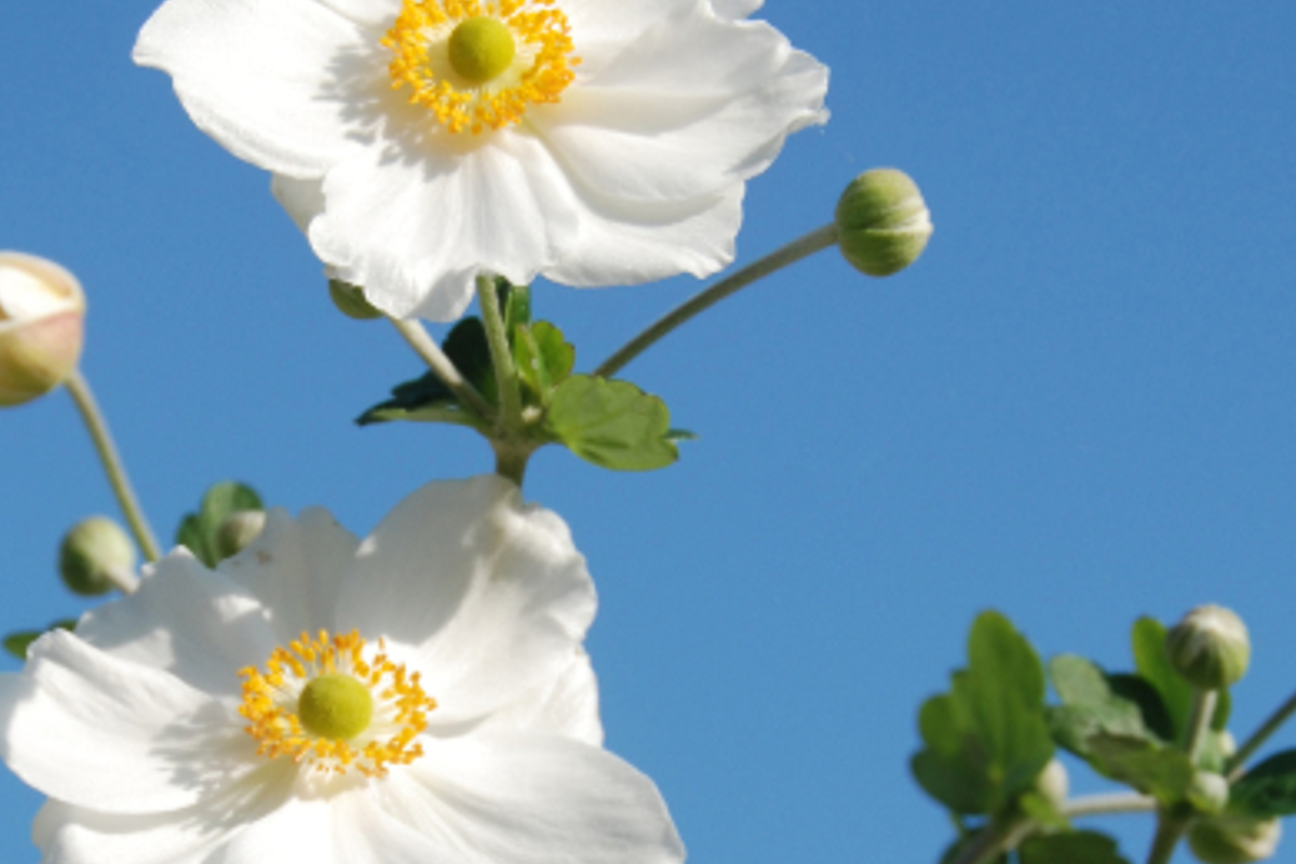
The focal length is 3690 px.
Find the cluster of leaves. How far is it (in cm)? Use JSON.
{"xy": [1108, 739], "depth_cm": 41.1}
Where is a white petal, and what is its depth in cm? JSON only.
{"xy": [546, 829], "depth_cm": 37.8}
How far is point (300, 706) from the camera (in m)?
0.382
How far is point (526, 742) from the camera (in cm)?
38.4
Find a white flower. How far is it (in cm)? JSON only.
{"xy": [340, 742], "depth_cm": 38.1}
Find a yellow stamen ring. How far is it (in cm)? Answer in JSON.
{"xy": [333, 706], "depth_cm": 38.0}
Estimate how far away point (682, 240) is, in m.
0.385
